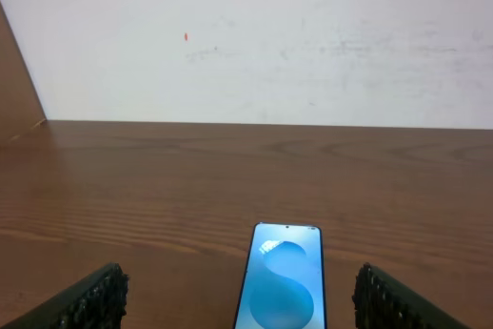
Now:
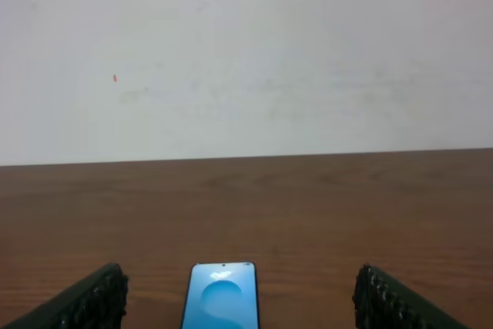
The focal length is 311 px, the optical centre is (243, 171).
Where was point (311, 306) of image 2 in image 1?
hidden
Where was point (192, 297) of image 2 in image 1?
[255, 253]
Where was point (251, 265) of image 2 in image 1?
[317, 230]
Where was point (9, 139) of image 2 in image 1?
[87, 95]
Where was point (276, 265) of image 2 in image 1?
[342, 233]
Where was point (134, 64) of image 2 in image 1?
[206, 22]
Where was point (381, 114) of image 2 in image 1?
[471, 86]
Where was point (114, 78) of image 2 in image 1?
[185, 37]
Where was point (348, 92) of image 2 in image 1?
[435, 58]
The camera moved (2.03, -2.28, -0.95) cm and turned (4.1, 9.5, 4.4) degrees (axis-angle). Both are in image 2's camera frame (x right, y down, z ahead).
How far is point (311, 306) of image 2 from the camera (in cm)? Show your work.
Match in image 1: hidden, so can't triangulate
Depth by eye: about 31.6 cm
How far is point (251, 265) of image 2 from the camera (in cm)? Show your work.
Match in image 1: (317, 230)
Lens distortion: small
Corrected for the turn = (317, 230) rotated by (-4.1, -9.5, -4.4) degrees = (270, 248)
Shift in x = 270 - 251 = 19 px
Pixels from centre = 270 - 243 = 27 px
Depth = (focal length * move right - pixels from centre * move ahead) / shift = (311 * 2.03 - 27 * (-0.95)) / 19 = (631.33 - (-25.65)) / 19 = 656.98 / 19 = 34.6 cm
